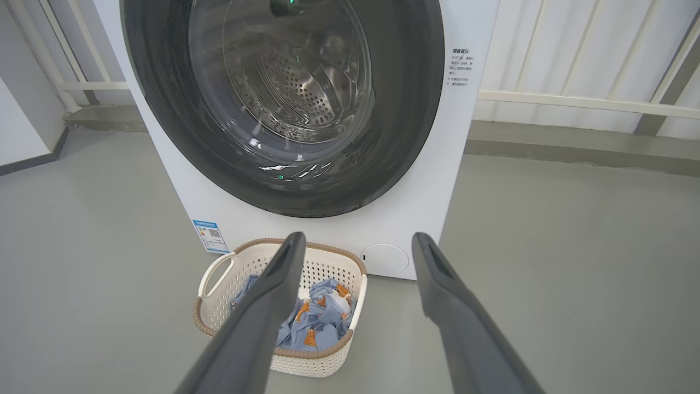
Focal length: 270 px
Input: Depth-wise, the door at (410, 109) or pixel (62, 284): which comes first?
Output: the door at (410, 109)
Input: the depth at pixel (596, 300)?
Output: 57.1 centimetres
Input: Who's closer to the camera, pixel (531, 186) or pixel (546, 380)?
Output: pixel (546, 380)
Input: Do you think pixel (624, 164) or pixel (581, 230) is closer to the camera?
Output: pixel (581, 230)
